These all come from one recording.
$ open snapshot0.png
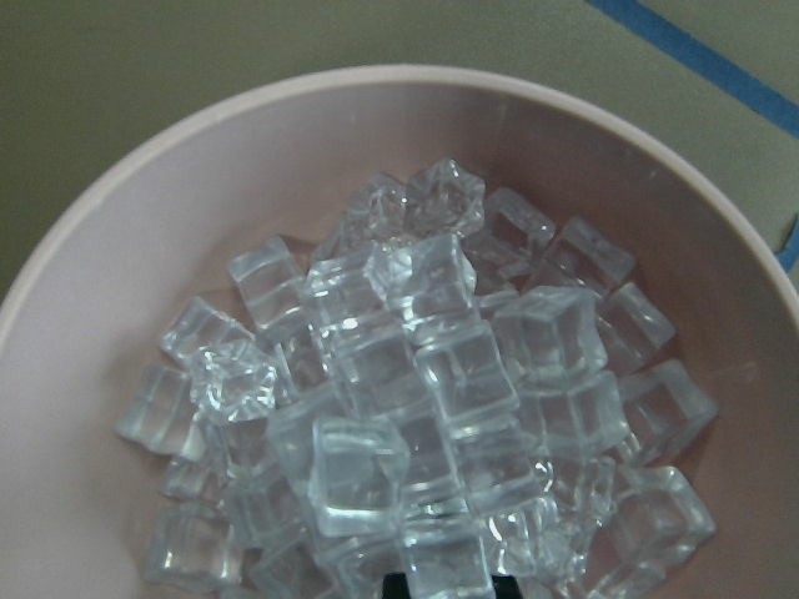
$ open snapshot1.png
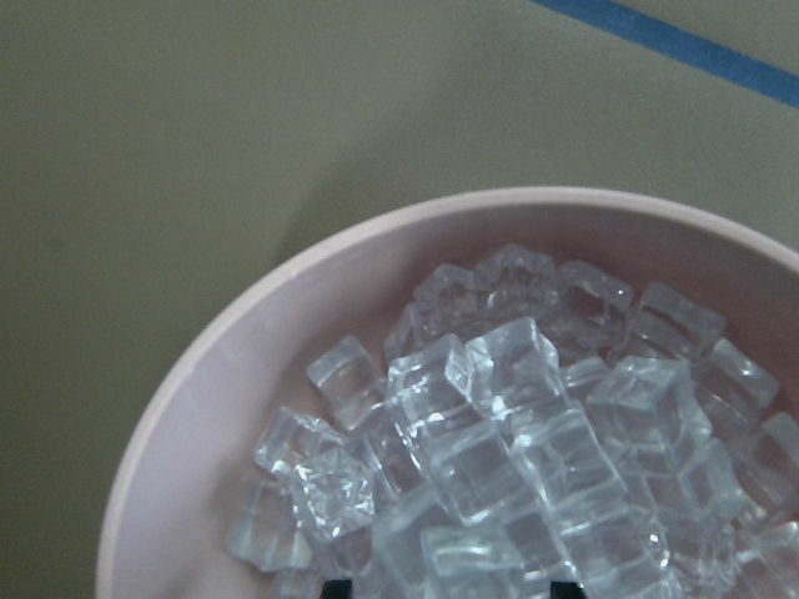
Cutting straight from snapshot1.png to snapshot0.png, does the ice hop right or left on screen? right
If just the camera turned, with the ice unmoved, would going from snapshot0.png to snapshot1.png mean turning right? yes
